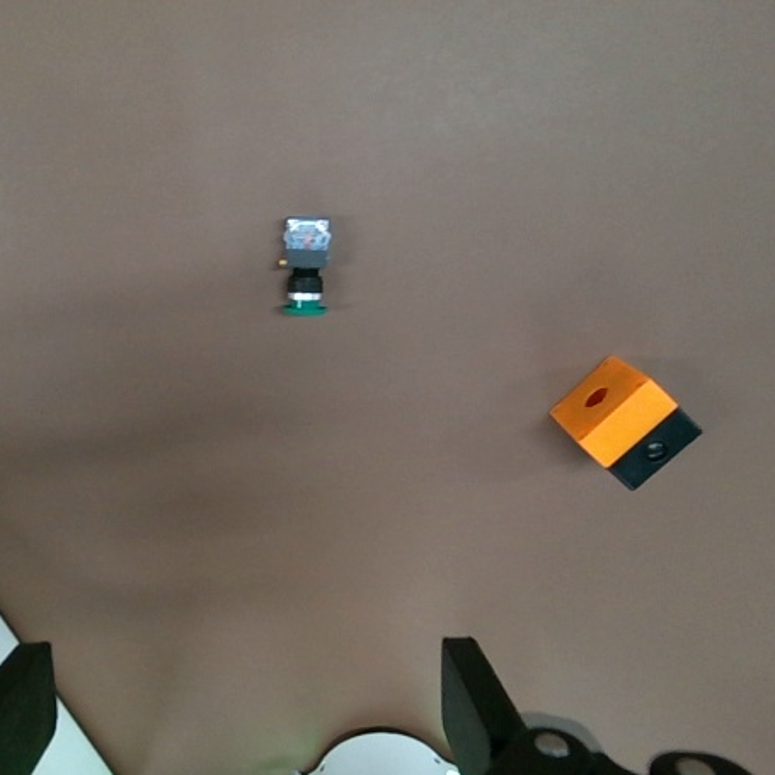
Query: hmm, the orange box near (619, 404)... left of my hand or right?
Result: Relative to my fingers, the orange box near (619, 404) is on my right.
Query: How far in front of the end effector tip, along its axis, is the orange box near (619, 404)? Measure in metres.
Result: Counting only the direction the gripper points, the orange box near (619, 404) is ahead of the jaw tips by 0.344 metres.
